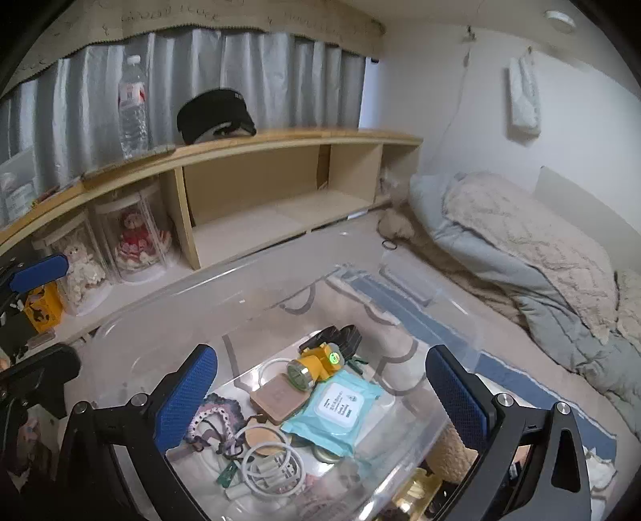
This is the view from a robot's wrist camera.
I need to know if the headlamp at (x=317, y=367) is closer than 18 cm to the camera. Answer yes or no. no
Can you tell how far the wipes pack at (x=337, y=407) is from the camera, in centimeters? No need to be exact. 31 cm
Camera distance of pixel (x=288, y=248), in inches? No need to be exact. 27 in
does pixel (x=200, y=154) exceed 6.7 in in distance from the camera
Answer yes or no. yes
